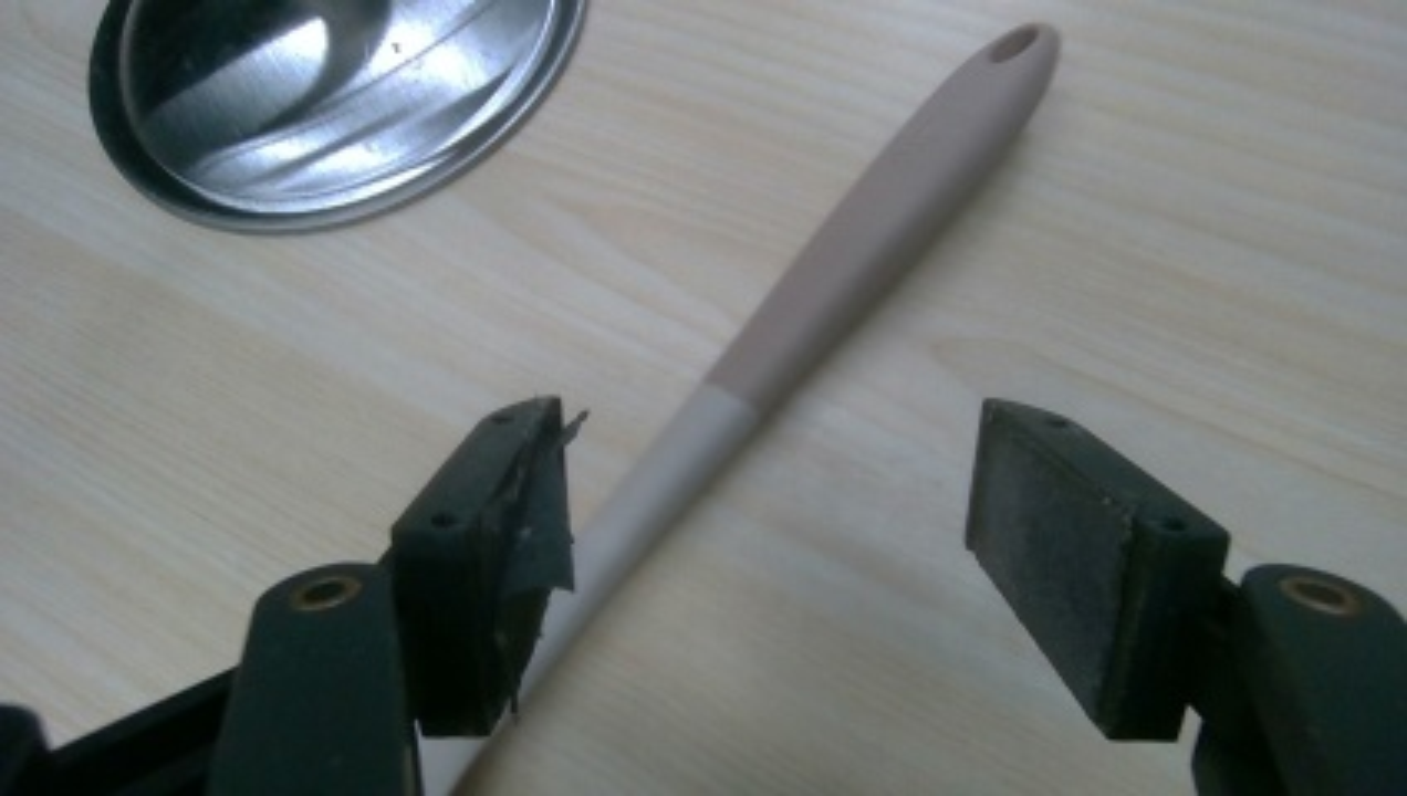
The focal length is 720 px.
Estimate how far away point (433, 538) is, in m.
0.066
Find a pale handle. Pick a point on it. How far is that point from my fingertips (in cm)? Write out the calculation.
Where the fingertips would meet: at (759, 439), depth ≈ 11.2 cm
Pale handle: at (934, 160), depth ≈ 15.6 cm
Ahead = object depth - fingertip depth = 15.6 - 11.2 = 4.4 cm
Right of the fingertips ≈ 4.1 cm
Down from the fingertips ≈ -5.8 cm
Distance = sqrt(ahead^2 + right^2 + down^2) = sqrt(4.4^2 + 4.1^2 + (-5.8)^2) = 8.4 cm
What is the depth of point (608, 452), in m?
0.162
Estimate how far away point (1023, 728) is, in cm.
13.6
